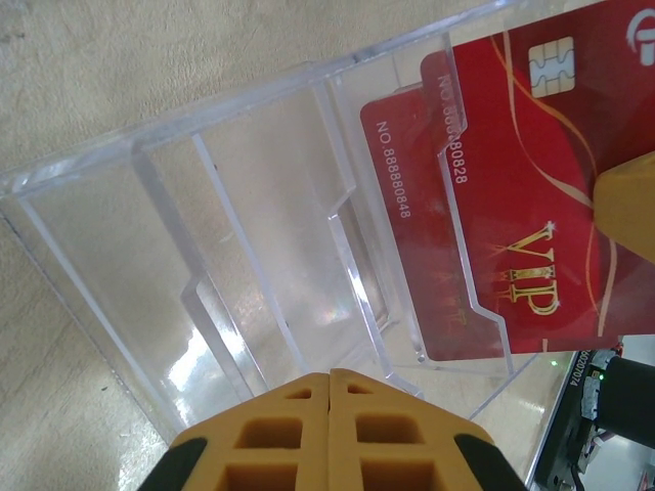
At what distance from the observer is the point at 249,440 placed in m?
0.070

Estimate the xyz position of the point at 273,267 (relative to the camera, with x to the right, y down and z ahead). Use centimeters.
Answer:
(-1.6, 0.8, 13.0)

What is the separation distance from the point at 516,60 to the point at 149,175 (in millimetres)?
91

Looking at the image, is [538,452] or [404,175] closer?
[404,175]

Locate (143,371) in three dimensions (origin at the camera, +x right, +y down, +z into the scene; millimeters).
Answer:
(-48, 35, 107)

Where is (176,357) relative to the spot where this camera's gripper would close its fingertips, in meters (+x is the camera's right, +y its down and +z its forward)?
(-0.042, -0.002, 0.019)

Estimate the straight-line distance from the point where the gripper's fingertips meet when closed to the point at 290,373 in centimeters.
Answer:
4.9

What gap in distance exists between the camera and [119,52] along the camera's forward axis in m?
0.095

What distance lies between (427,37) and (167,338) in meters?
0.155

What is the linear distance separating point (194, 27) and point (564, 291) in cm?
12.1

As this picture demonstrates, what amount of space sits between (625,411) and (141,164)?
38.0 centimetres

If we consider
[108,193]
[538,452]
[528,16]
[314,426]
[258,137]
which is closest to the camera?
[314,426]

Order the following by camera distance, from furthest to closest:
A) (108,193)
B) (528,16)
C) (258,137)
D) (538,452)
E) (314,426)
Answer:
(538,452)
(528,16)
(258,137)
(108,193)
(314,426)

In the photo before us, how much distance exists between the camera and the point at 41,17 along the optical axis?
0.085 m

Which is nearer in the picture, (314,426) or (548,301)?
(314,426)

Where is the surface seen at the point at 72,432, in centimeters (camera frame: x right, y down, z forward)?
(-6.2, 4.7, 9.7)

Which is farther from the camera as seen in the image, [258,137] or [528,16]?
[528,16]

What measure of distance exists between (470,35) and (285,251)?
14.1 centimetres

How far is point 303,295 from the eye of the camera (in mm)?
140

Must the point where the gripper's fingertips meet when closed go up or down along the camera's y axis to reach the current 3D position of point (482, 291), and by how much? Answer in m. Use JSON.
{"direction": "up", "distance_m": 0.021}

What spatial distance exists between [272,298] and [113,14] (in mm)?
88

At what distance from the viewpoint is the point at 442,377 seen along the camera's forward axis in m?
0.203

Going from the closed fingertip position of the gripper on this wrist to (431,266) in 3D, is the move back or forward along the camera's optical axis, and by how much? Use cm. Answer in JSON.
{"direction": "forward", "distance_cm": 2.2}

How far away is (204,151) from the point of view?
112 millimetres

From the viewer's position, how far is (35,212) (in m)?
0.088

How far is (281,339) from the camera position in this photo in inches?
5.33

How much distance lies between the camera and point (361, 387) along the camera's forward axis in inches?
3.23
